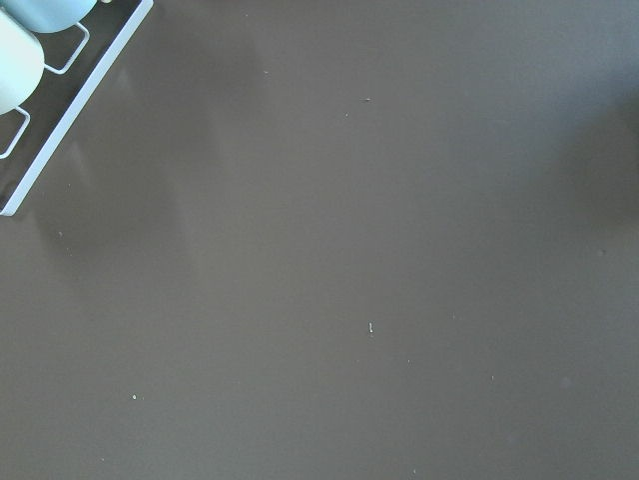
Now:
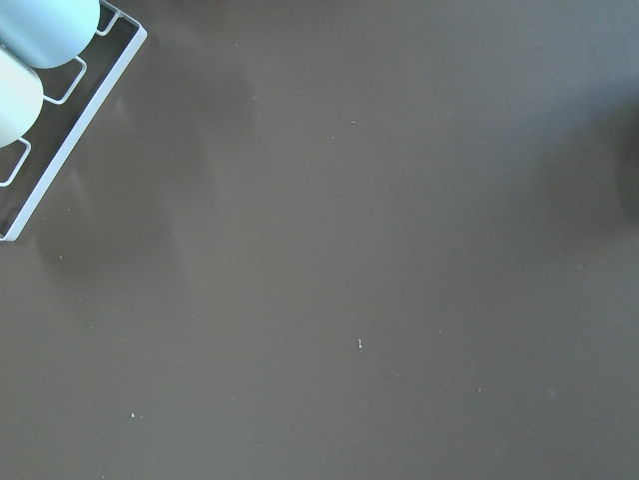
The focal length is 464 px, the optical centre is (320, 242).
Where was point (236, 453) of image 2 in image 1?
[240, 438]
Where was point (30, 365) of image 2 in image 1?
[28, 345]
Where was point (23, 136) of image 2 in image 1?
[21, 105]
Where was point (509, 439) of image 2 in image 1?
[521, 429]
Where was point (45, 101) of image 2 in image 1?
[46, 70]
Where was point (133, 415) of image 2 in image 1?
[134, 397]
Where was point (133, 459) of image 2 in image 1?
[134, 443]
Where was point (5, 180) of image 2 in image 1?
[3, 152]
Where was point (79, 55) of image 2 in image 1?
[80, 21]
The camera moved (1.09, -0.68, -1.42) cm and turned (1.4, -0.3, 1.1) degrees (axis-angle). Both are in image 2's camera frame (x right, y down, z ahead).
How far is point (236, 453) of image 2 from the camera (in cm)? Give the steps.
Match in image 1: (240, 438)
Lens distortion: small
With the camera's turn undone = (240, 438) rotated by (-1.4, 0.3, -1.1) degrees = (246, 453)
Shift in x = 246 - 236 = 10 px
Pixels from centre = 246 - 320 = -74 px
Depth = (focal length · move right - pixels from centre · move ahead) / shift = (464 · 1.09 - (-74) · (-1.42)) / 10 = (505.76 - 105.08) / 10 = 400.68 / 10 = 40.1 cm
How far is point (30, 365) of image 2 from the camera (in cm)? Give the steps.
Match in image 1: (28, 345)
Lens distortion: small
With the camera's turn undone = (28, 345) rotated by (-1.4, 0.3, -1.1) degrees = (32, 362)
Shift in y = 362 - 365 = -3 px, too small to triangulate
Estimated depth ≈ 41.1 cm
